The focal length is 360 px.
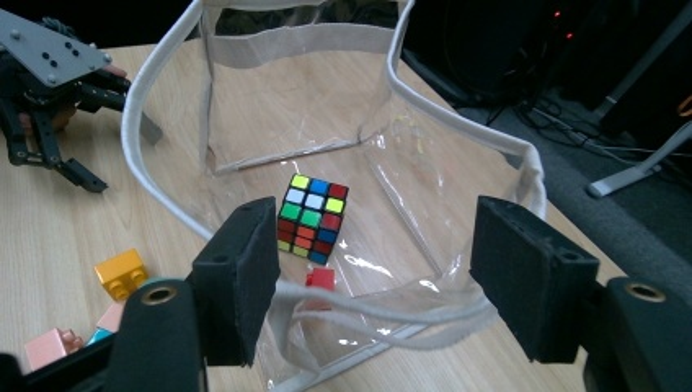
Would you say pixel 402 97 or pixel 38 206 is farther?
pixel 38 206

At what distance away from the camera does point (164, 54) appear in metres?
0.185

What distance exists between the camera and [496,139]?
19.6 cm

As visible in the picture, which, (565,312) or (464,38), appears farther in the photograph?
(464,38)

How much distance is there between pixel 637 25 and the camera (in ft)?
5.524

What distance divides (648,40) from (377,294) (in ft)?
7.039

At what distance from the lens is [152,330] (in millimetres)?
57

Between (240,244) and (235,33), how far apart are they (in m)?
0.221

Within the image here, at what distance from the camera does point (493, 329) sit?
1.121 feet

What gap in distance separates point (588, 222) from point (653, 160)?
52.4 centimetres

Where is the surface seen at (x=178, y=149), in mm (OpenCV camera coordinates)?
(-192, -55, 410)

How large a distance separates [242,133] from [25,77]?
0.670ft

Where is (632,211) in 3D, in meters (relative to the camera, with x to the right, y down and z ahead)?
(1.237, 0.061, 1.514)

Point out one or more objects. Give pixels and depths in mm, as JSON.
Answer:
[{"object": "puzzle cube", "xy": [312, 218], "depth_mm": 314}]

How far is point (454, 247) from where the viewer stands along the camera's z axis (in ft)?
1.295

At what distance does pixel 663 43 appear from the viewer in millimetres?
1657

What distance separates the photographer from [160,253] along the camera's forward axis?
0.327 meters

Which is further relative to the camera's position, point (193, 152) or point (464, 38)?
point (464, 38)
